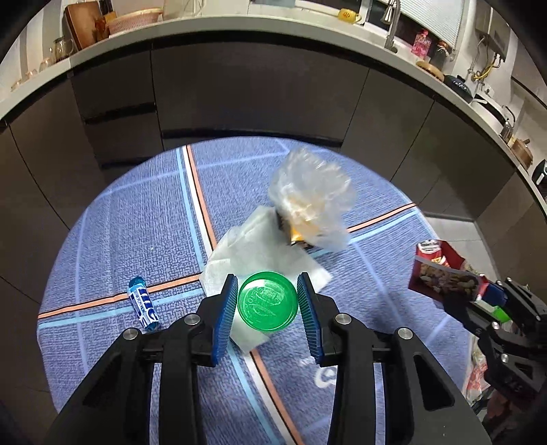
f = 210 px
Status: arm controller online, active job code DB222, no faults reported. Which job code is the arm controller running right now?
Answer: DB222
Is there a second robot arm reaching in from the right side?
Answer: Yes, a black robot arm reaches in from the right.
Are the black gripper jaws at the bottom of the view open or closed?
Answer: The gripper at the bottom is open, with its jaws spread apart.
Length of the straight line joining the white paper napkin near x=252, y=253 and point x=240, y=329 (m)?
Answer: 0.067 m
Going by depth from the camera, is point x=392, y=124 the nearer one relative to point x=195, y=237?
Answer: No
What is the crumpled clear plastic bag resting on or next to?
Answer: The clear plastic bag is on the blue table, next to the white napkin-like sheet.
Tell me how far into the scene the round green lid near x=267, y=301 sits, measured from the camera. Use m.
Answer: 0.118 m
